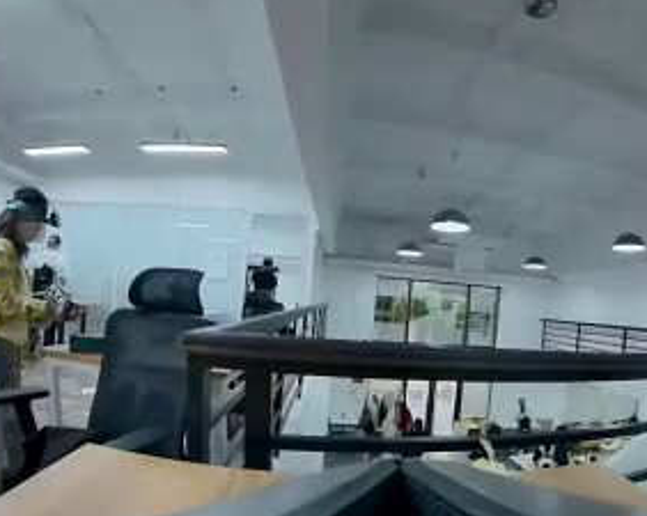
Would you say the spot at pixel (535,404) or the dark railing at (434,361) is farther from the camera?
spot at pixel (535,404)
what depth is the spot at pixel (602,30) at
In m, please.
2.123
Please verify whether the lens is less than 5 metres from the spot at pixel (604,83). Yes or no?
yes
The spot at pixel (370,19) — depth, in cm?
284.2
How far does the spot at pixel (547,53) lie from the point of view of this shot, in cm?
263.3
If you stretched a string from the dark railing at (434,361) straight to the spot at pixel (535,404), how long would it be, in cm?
854.5
